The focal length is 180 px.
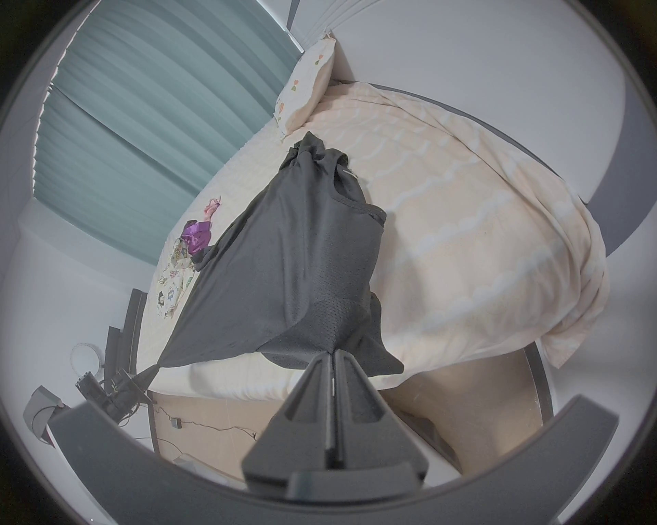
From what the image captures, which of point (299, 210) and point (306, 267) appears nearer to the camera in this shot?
point (306, 267)

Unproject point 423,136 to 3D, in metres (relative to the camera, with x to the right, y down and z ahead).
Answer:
(0.169, -0.222, 0.248)

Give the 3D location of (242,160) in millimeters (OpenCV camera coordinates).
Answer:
(-456, -544, 812)

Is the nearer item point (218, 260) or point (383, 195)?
point (383, 195)

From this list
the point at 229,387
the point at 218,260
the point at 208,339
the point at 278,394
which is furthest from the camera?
the point at 218,260

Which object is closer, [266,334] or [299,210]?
[266,334]

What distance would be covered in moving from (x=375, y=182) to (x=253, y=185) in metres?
0.45

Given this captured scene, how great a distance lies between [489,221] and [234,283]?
44.4 cm

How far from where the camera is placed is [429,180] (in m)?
0.21

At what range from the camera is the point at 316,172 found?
0.33 m

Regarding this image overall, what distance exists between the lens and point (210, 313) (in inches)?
14.17

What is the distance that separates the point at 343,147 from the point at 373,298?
34.5 centimetres

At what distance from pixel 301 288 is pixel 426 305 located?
6.32 inches

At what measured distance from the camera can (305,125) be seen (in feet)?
1.80

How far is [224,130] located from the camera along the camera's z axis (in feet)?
3.83

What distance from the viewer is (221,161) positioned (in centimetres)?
138.0

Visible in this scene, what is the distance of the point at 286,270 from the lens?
0.904ft

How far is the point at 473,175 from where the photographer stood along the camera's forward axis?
6.91 inches

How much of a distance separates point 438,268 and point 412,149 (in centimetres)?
21.5

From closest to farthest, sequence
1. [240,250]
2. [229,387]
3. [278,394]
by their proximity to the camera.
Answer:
[278,394] < [229,387] < [240,250]

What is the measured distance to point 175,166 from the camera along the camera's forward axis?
48.34 inches

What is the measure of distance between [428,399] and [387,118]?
777 mm

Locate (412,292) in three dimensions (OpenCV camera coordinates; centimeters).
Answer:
(9.0, 3.2, 17.5)
